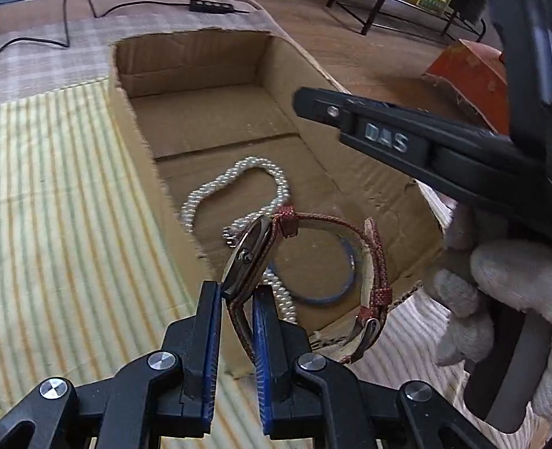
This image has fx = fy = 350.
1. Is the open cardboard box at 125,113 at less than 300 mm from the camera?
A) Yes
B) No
A
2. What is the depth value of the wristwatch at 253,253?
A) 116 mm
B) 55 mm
A
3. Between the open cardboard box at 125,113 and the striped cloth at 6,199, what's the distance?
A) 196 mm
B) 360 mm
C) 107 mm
C
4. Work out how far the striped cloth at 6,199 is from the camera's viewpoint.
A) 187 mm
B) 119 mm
A
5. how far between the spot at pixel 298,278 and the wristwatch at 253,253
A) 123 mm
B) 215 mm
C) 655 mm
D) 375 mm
A
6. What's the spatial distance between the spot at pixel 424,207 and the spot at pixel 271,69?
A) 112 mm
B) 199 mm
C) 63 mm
B
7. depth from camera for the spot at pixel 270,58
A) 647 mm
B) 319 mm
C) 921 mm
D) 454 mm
B
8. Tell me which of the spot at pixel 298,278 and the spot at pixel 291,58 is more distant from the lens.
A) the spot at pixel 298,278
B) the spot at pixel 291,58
B
